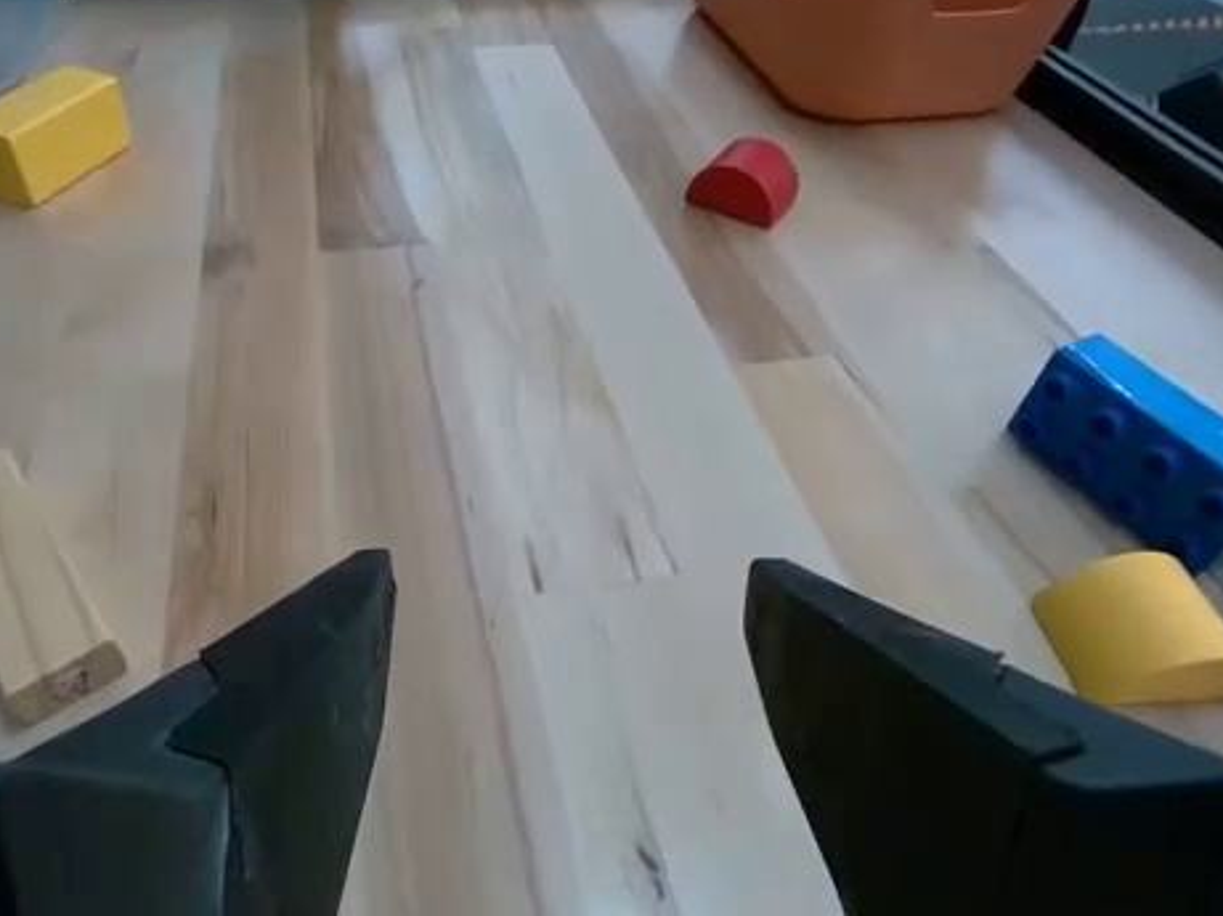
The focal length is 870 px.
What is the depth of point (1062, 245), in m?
0.34
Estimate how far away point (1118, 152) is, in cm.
38.6
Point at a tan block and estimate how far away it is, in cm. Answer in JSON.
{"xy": [22, 585], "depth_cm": 20.5}
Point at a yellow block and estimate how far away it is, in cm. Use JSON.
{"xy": [46, 131], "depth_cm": 33.3}
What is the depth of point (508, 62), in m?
0.45
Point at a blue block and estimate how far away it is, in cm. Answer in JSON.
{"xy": [1160, 452], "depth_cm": 22.6}
